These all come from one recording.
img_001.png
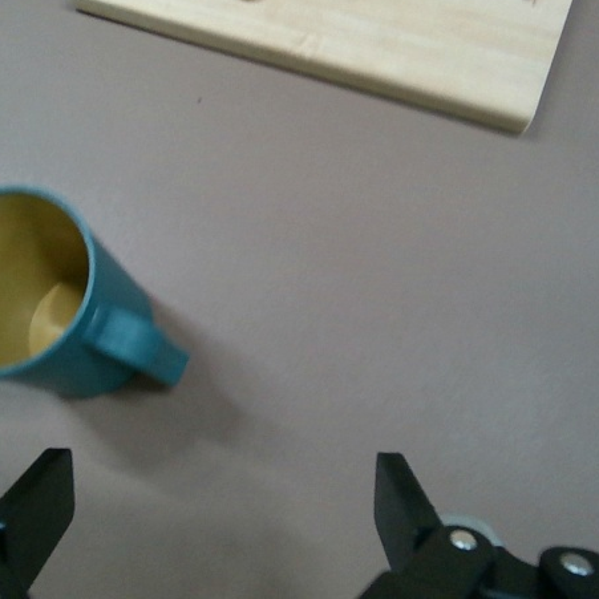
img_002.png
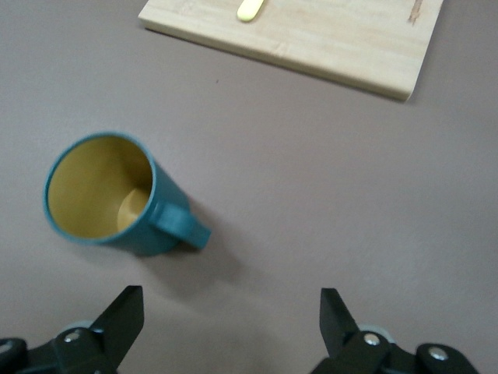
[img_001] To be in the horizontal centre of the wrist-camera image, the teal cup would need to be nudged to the right.
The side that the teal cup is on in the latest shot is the left.
